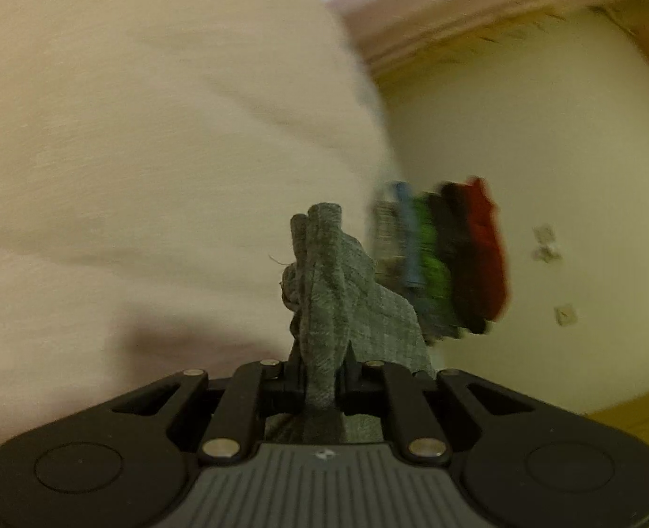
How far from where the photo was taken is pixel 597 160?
131.8 centimetres

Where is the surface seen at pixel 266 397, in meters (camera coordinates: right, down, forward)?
(-0.017, 0.038, 0.095)

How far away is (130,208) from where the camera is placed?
0.242 metres

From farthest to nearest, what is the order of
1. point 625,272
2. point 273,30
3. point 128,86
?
point 625,272
point 273,30
point 128,86

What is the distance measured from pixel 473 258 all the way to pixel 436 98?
1.567 m

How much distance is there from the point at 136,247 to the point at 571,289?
1.730 m

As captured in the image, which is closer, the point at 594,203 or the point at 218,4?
the point at 218,4

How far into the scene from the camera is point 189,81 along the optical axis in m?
0.337

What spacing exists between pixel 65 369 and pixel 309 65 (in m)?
0.652

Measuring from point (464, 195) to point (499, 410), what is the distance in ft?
2.147

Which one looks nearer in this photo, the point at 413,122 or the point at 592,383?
the point at 592,383

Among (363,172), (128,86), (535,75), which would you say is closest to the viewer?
(128,86)

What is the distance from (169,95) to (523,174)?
171.1 centimetres

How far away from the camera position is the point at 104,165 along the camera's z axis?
8.94 inches

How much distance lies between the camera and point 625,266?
47.90 inches

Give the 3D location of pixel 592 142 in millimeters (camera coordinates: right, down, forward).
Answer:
(1369, -625, 1331)

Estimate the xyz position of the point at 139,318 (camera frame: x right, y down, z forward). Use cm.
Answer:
(-13.1, 3.8, 22.3)

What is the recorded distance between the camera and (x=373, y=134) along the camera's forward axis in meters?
0.785

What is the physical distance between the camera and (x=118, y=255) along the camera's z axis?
0.731 ft

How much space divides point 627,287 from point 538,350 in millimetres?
554

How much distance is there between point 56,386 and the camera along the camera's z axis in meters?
0.154

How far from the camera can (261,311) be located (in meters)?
0.335

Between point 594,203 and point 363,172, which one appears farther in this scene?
point 594,203
